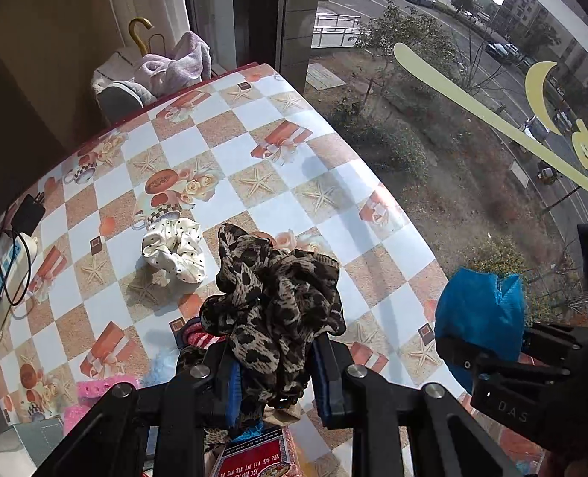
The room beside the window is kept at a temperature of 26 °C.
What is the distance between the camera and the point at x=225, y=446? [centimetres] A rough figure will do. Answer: Around 20 cm.
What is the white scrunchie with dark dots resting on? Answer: The white dotted scrunchie is on the checkered tabletop.
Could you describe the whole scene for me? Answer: A table with a checkered covering printed with starfish and other pictures stands beside a window, with a few small items scattered on it. Black gripper parts reach in from the bottom and right edges. Through the glass you can see bare ground, shrubs and a road with vehicles.
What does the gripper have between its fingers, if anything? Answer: A leopard-print scrunchie
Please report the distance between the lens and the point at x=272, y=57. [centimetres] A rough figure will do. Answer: Around 56 cm.
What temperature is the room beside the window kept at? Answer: The room is kept at 26 °C.
